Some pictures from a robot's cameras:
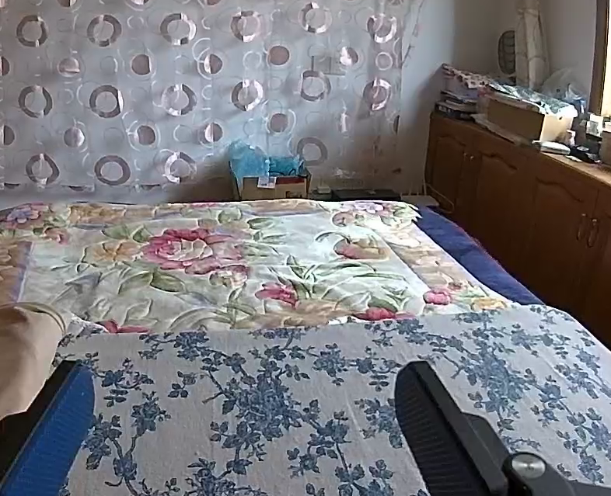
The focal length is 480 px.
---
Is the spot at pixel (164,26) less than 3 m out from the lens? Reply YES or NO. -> YES
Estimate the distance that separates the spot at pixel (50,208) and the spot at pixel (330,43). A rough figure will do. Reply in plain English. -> I'd say 1.4 m.
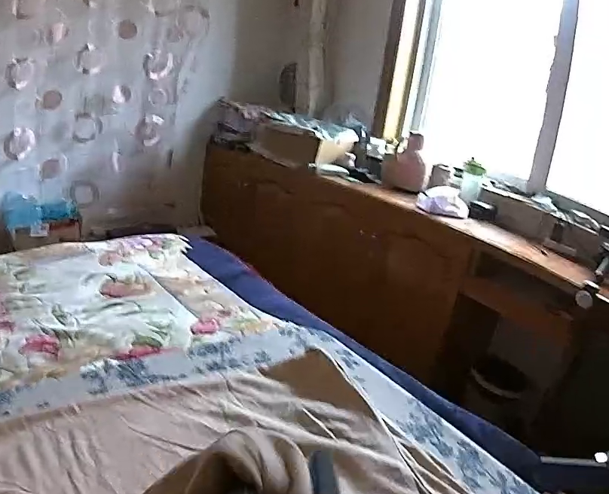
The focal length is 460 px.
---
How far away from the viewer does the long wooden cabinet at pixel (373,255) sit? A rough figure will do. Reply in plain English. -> That's 1.6 m.
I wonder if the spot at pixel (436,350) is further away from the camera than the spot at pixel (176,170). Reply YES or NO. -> NO
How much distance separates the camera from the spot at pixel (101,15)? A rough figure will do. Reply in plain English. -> It's about 1.7 m away.
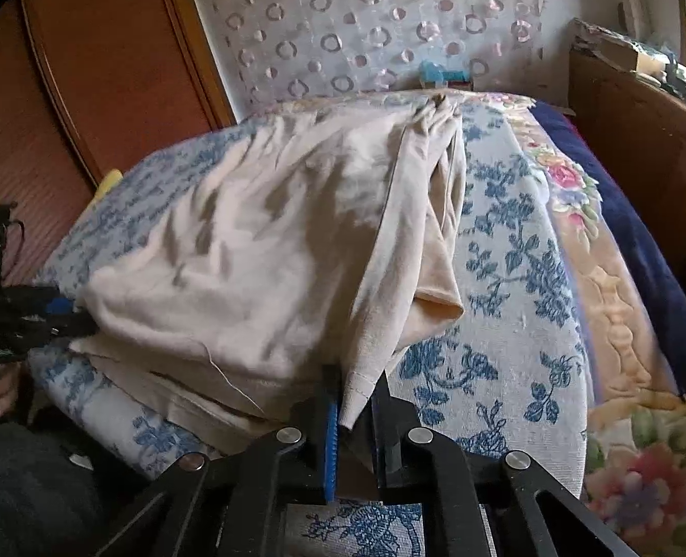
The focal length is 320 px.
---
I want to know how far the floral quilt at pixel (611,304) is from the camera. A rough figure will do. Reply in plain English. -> It's 0.4 m away.
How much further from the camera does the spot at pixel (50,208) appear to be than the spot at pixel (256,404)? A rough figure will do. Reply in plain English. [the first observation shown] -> By about 0.9 m.
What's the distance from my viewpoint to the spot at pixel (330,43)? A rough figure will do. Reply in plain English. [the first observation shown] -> Close to 2.0 m.
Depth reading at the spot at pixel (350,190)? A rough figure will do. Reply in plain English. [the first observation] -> It's roughly 2.2 m from the lens.
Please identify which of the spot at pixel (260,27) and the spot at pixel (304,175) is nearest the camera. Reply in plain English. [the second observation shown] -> It's the spot at pixel (304,175).
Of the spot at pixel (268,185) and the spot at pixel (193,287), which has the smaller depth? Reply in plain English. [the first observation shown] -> The closer one is the spot at pixel (193,287).
